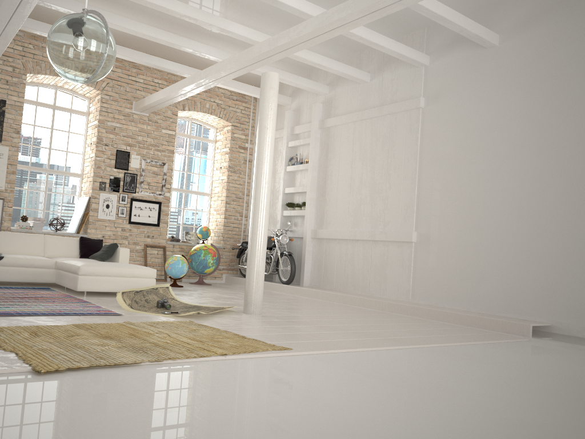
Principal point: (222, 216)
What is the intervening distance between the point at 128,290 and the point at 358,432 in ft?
13.3

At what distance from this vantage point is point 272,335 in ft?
16.1

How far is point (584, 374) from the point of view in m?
4.34

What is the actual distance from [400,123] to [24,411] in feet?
26.3

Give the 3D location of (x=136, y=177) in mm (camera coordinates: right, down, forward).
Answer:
(-1783, -821, 10625)

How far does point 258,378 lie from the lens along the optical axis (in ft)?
10.8

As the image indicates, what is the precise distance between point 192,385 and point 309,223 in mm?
7590

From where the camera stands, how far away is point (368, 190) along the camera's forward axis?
364 inches

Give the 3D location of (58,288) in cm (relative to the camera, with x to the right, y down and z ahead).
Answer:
(-246, 107, 764)

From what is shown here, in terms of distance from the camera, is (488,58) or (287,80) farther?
(287,80)

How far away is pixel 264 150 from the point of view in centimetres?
649

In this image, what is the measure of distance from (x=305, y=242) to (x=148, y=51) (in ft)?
16.9

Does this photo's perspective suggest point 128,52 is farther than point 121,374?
Yes

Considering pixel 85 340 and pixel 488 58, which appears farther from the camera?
pixel 488 58

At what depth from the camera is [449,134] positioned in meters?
8.03

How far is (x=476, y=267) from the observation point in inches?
293

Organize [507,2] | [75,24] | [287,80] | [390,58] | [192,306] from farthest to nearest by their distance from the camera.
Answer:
[287,80] > [390,58] > [507,2] > [192,306] > [75,24]

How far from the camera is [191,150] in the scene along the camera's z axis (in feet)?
39.9

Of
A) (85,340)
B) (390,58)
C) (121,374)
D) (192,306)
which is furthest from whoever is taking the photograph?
(390,58)

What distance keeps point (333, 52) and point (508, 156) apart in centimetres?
406

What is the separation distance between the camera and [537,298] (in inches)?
264

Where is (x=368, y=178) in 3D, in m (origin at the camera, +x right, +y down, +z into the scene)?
(2.67, -0.71, 9.28)

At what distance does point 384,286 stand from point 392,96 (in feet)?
10.9
